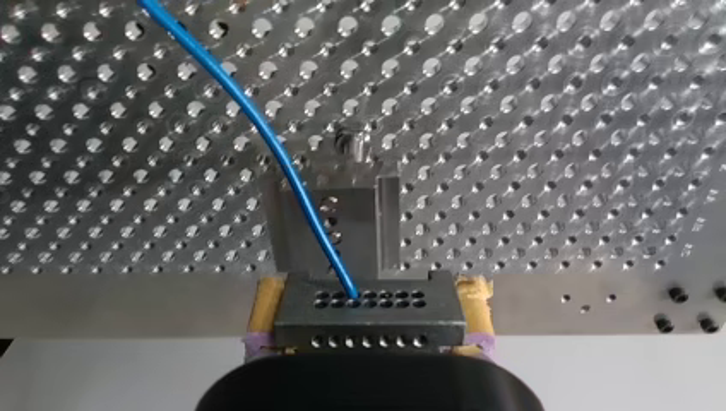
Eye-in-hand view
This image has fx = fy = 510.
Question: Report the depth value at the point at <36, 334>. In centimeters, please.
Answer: 37.5

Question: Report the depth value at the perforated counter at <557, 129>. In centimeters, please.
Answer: 26.8

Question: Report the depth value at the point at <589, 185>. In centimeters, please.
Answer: 29.1

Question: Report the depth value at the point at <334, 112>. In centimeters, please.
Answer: 26.5

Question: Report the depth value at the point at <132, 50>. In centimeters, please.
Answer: 24.7

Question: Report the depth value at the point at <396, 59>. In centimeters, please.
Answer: 24.7

